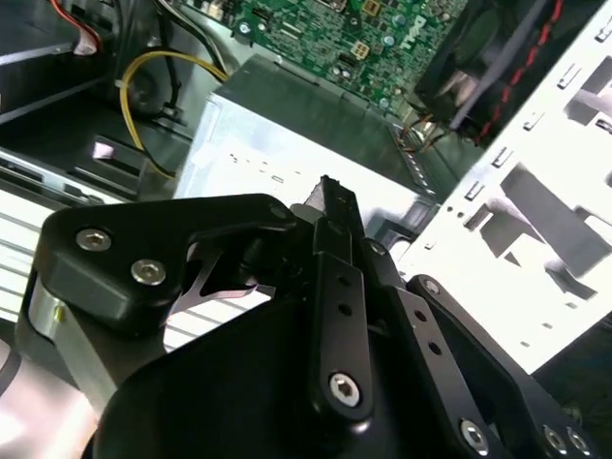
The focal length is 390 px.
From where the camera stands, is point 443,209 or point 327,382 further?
point 443,209

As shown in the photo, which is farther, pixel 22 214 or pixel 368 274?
pixel 22 214

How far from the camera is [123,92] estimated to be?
27.3 cm

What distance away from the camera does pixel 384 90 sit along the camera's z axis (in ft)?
1.08

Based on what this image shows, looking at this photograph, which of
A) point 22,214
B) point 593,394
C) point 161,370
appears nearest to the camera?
point 161,370

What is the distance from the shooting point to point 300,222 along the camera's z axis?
12.8 cm

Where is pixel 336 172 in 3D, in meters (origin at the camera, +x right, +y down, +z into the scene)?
(0.017, -0.032, 0.218)

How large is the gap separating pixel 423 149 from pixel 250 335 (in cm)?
22.6

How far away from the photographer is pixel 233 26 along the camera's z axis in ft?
1.00

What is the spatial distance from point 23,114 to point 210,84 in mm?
145

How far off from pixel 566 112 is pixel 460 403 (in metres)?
0.36

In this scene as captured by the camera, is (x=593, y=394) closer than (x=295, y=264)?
No

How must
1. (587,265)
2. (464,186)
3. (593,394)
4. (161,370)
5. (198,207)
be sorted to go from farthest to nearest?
(593,394)
(587,265)
(464,186)
(198,207)
(161,370)

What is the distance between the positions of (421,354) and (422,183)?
0.577 ft

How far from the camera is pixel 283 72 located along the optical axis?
31.5 cm

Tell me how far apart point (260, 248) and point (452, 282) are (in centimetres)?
39.6

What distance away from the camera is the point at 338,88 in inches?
13.27

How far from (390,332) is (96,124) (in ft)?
1.00

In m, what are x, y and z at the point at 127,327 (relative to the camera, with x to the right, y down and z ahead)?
(-0.034, 0.019, 0.073)

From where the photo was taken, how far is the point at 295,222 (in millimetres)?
119

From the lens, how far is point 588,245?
0.28 m

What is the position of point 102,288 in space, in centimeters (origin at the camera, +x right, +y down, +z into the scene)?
(-3.8, 1.1, 7.0)

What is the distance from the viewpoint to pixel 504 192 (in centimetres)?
38.6
